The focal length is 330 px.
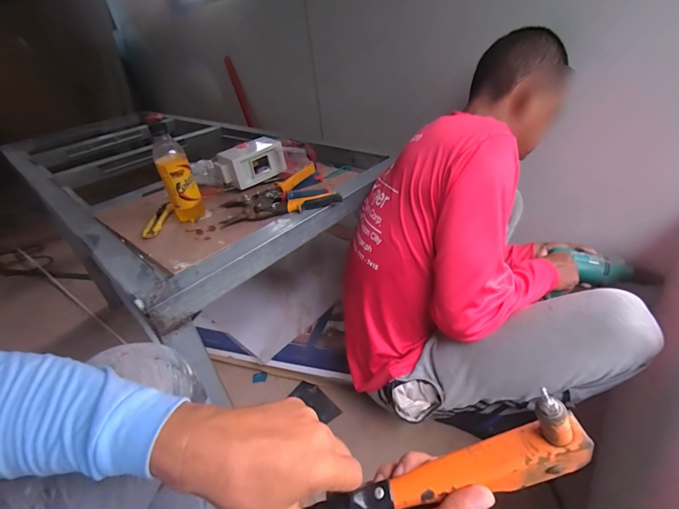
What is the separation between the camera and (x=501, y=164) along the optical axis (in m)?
0.493

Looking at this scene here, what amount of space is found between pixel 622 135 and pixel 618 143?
0.022 meters

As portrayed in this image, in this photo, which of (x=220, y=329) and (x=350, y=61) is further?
(x=350, y=61)

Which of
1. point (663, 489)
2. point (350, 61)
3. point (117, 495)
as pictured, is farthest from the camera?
point (350, 61)

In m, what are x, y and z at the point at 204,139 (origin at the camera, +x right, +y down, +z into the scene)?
(-0.571, -0.486, 1.411)

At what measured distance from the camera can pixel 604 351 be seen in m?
0.451

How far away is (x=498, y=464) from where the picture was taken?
0.241 m

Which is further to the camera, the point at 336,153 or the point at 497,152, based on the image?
the point at 336,153

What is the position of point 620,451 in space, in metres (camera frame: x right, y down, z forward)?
(0.551, 0.386, 0.653)

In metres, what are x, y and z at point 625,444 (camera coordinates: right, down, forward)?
(0.561, 0.374, 0.655)

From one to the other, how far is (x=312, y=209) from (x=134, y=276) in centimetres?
32.7

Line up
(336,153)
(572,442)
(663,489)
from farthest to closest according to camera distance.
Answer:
(336,153) > (663,489) > (572,442)

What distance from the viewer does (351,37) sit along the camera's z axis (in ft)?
4.298

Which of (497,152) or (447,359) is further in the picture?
(447,359)

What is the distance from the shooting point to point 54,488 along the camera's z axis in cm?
30.0

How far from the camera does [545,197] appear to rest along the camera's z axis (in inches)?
39.87

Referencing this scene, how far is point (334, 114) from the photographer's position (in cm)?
162.3

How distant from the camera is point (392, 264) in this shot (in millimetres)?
581

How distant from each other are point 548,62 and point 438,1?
0.981 m

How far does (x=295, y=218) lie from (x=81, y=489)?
0.472 metres

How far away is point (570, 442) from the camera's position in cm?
22.9

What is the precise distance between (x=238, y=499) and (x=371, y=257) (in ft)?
1.413

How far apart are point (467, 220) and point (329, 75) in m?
1.173
